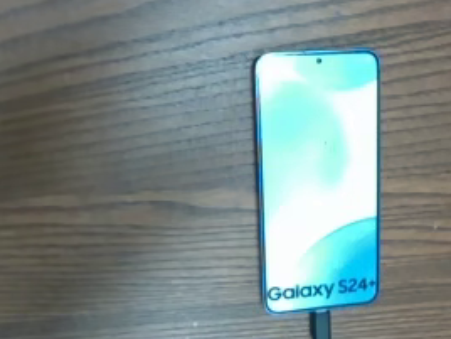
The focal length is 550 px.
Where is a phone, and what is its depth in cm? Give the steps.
Location: (317, 85)
Endpoints: (315, 51), (323, 307)
Apparent size = √((323 - 315)² + (307 - 51)²) = 256 px
Actual size ≈ 15.6 cm
Depth = focal length · actual size / apparent size = 550 · 15.6 / 256 = 33.5 cm
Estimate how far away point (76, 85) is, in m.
0.304
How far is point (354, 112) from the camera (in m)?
0.326
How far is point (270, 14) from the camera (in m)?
0.316
